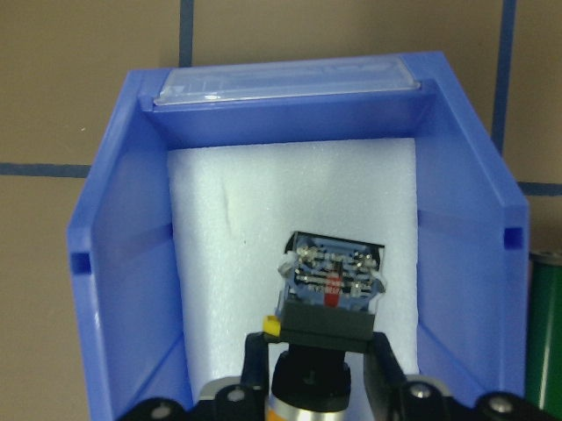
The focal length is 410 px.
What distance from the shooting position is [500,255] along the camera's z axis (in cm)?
18.6

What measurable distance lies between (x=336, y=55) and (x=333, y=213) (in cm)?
12.3

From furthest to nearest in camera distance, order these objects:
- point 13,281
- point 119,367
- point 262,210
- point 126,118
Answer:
1. point 13,281
2. point 262,210
3. point 126,118
4. point 119,367

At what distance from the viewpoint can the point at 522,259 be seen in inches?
7.26

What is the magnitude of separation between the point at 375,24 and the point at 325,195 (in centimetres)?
13.8

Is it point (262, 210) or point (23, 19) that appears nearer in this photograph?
point (262, 210)

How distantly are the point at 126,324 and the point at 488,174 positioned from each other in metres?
0.197

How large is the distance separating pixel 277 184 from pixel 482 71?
0.588ft

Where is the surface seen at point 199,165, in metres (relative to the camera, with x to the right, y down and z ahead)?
(-0.062, -0.032, 0.287)

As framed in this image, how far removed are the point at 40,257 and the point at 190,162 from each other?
0.513 ft

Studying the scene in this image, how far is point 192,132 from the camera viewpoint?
0.270m

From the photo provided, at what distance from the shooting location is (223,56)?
12.33 inches

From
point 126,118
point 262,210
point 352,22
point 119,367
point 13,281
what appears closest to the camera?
point 119,367

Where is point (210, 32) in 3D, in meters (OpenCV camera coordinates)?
(-0.060, -0.137, 0.312)

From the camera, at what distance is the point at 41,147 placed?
0.321m

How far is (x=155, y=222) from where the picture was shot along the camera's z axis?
263 mm

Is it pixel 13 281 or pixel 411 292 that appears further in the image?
pixel 13 281

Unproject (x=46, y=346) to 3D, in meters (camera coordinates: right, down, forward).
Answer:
(-0.201, 0.112, 0.338)

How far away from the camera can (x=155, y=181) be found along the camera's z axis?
10.50 inches

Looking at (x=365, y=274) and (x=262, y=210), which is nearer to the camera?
(x=365, y=274)

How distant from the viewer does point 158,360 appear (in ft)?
0.836

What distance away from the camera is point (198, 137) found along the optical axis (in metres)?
0.276

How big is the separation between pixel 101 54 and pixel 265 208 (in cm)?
17.7
